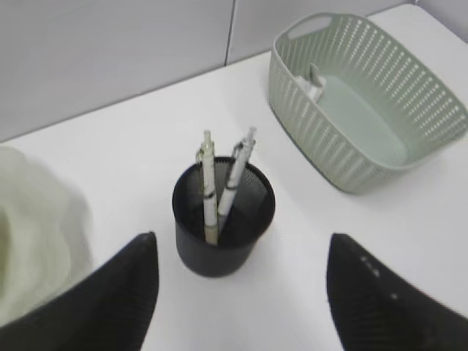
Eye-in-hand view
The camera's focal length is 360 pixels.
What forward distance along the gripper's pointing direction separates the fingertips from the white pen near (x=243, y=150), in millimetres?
It's 170 mm.

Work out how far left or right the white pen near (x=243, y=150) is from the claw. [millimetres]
It comes to 3 mm to the right.

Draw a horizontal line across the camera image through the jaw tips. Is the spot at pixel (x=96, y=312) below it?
Yes.

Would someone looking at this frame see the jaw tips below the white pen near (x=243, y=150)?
Yes.

